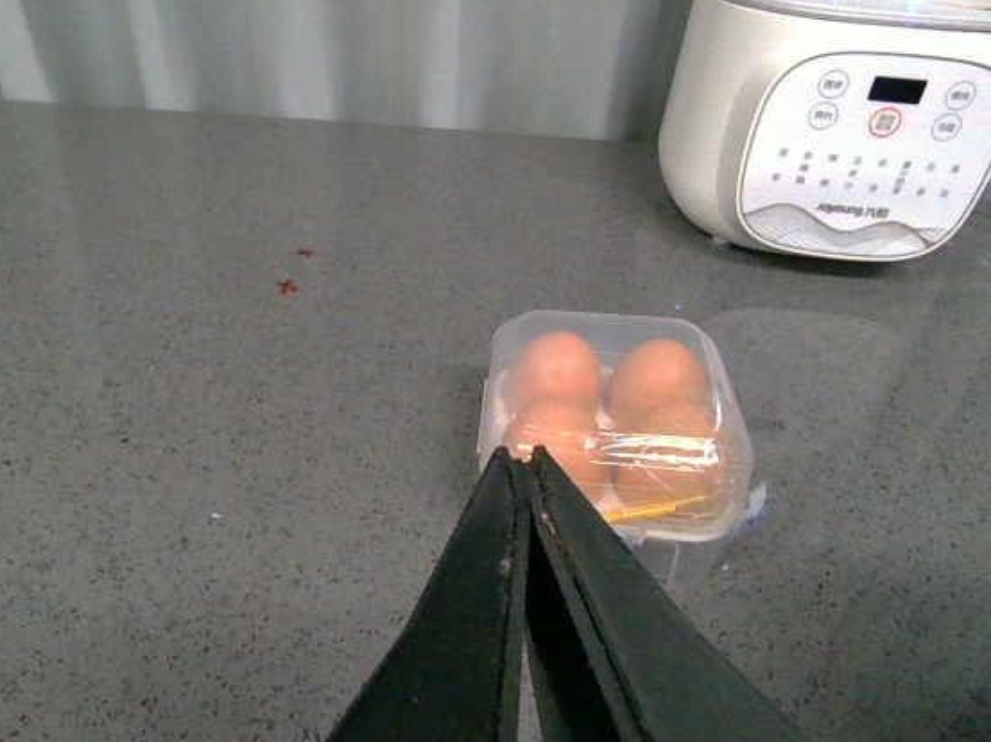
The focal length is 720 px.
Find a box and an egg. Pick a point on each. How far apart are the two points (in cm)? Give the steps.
Box: at (628, 400), depth: about 30.1 cm
Egg: at (556, 370), depth: about 29.9 cm
Gap across the image: about 3.3 cm
Depth gap = 30.1 - 29.9 = 0.2 cm
Total distance = sqrt(gap across the image^2 + depth gap^2) = sqrt(3.3^2 + 0.2^2) = 3.3 cm
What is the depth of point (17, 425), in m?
0.330
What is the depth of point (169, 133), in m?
0.684
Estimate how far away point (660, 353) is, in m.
0.304
